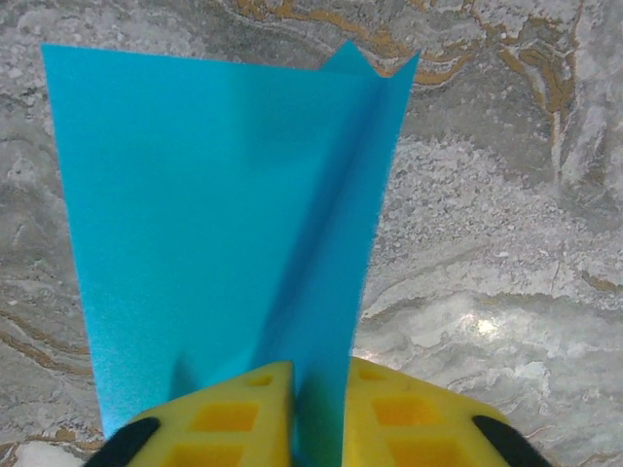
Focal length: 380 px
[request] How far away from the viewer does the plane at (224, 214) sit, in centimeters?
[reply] 10.3 centimeters.
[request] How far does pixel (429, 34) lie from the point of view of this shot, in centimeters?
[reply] 11.1 centimeters.
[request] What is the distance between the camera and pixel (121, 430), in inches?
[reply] 2.4 inches.
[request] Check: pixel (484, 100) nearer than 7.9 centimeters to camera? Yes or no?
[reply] No.
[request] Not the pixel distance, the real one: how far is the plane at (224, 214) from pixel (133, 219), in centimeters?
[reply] 2.4 centimeters.
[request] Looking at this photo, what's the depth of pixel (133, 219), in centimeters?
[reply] 10.1 centimeters.
